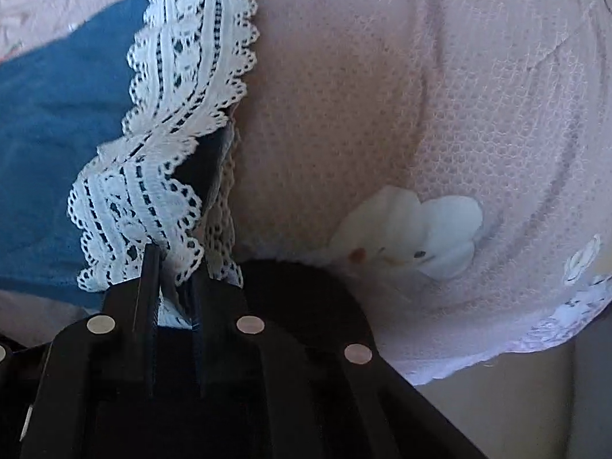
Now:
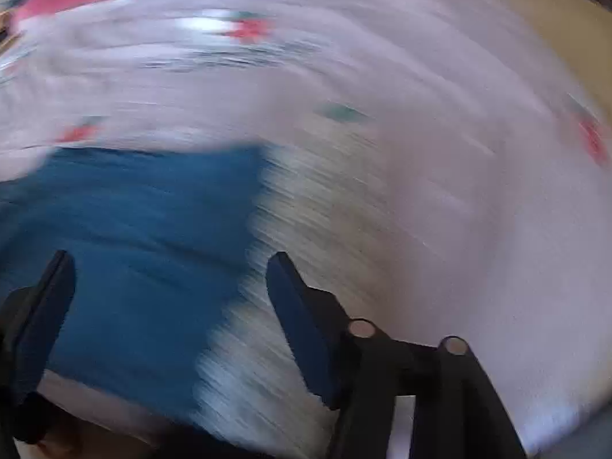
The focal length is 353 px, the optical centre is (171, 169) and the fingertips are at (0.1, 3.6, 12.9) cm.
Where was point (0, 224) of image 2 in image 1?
out of view
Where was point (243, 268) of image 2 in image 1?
[125, 106]
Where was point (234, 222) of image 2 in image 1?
[117, 68]
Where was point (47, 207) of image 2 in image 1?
out of view
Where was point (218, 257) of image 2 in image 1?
[97, 101]
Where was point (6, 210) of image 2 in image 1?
out of view
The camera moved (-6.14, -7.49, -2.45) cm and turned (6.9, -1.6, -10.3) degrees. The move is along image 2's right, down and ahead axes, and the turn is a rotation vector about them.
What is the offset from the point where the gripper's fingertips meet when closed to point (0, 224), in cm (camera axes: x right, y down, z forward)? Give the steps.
Same point in image 1: out of view, so can't triangulate
Depth ≈ 30.8 cm
Right of the camera ≈ -16.4 cm
Down from the camera ≈ 5.3 cm
Offset = (right, down, depth) − fingertips = (-16.4, 5.3, 30.8) − (0.1, 3.6, 12.9) = (-16.5, 1.7, 17.9) cm
Is that point where the fingertips would close? no
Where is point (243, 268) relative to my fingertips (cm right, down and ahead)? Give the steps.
Same point in image 1: (125, 106)
Lens distortion: small
Without the rotation = (125, 106) rotated by (-6.9, 1.6, 10.3) degrees = (144, 143)
Parallax in y = 143 − 268 = -125 px
Pixels from centre = 143 − 169 = -26 px
Depth = (focal length × move down − pixels from centre × move ahead) ÷ parallax = (353 × (-7.49) − (-26) × (-2.45)) ÷ (-125) = (-2643.97 − 63.7) ÷ (-125) = -2707.67 ÷ (-125) = 21.7 cm
Right of the camera ≈ 4.6 cm
Down from the camera ≈ 6.3 cm
Offset = (right, down, depth) − fingertips = (4.6, 6.3, 21.7) − (0.1, 3.6, 12.9) = (4.5, 2.7, 8.8) cm
Is that point where the fingertips would close? no
